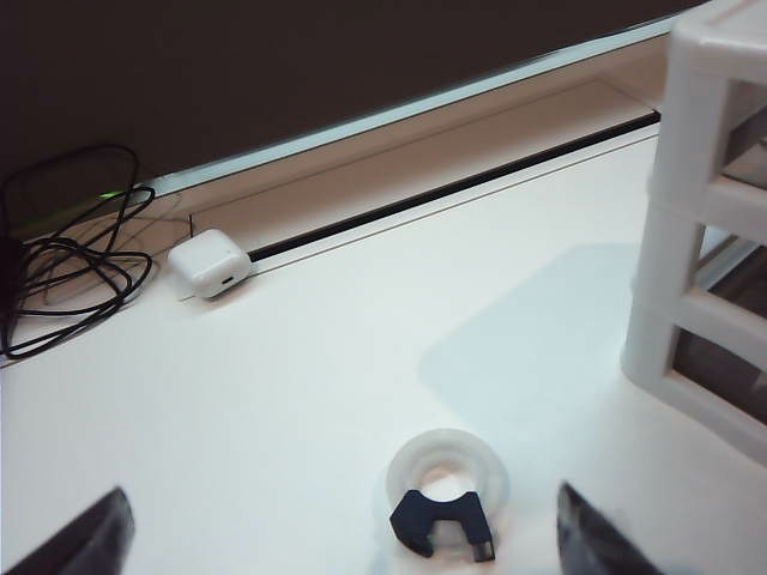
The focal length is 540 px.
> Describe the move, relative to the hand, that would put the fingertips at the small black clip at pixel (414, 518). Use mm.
right 16, then down 101, then forward 77
